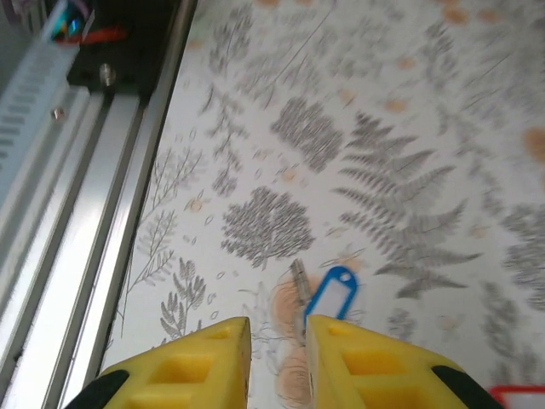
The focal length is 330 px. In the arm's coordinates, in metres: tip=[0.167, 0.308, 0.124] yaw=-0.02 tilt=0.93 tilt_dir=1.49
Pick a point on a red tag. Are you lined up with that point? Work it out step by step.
Red tag: at (520, 394)
Going straight down, the gripper lands at: (261, 356)
Error right in the image ≈ 0.152 m
Error up in the image ≈ -0.022 m
Image right, in the arm's axes = (cos(yaw), sin(yaw)) = (cos(-0.02), sin(-0.02)) = (1.000, -0.020)
Image up, in the arm's axes = (-sin(yaw), cos(yaw)) = (0.020, 1.000)
Move = error right × image right + error up × image up = 0.152 × (1.000, -0.020) + (-0.022) × (0.020, 1.000) = (0.152, -0.025) m
Goal = tip + move = (0.167, 0.308) + (0.152, -0.025) = (0.319, 0.283) m
Length of the move = √(0.152² + (-0.025)²) = 0.154 m
Lined up (within 0.02 m)? 0.154 ≥ 0.02, so no
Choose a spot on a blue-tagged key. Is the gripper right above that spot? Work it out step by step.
Blue-tagged key: at (331, 293)
Going straight down, the gripper lands at: (261, 356)
Error right in the image ≈ 0.044 m
Error up in the image ≈ 0.036 m
Image right, in the arm's axes = (cos(yaw), sin(yaw)) = (cos(-0.02), sin(-0.02)) = (1.000, -0.020)
Image up, in the arm's axes = (-sin(yaw), cos(yaw)) = (0.020, 1.000)
Move = error right × image right + error up × image up = 0.044 × (1.000, -0.020) + 0.036 × (0.020, 1.000) = (0.045, 0.035) m
Goal = tip + move = (0.167, 0.308) + (0.045, 0.035) = (0.212, 0.343) m
Length of the move = √(0.045² + 0.035²) = 0.057 m
Lined up (within 0.02 m)? 0.057 ≥ 0.02, so no
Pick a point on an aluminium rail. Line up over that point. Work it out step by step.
Aluminium rail: at (94, 162)
Going straight down, the gripper lands at: (261, 356)
Error right in the image ≈ -0.126 m
Error up in the image ≈ 0.133 m
Image right, in the arm's axes = (cos(yaw), sin(yaw)) = (cos(-0.02), sin(-0.02)) = (1.000, -0.020)
Image up, in the arm's axes = (-sin(yaw), cos(yaw)) = (0.020, 1.000)
Move = error right × image right + error up × image up = -0.126 × (1.000, -0.020) + 0.133 × (0.020, 1.000) = (-0.123, 0.136) m
Goal = tip + move = (0.167, 0.308) + (-0.123, 0.136) = (0.044, 0.444) m
Length of the move = √((-0.123)² + 0.136²) = 0.183 m
Lined up already (within 0.02 m)? 0.183 ≥ 0.02, so no
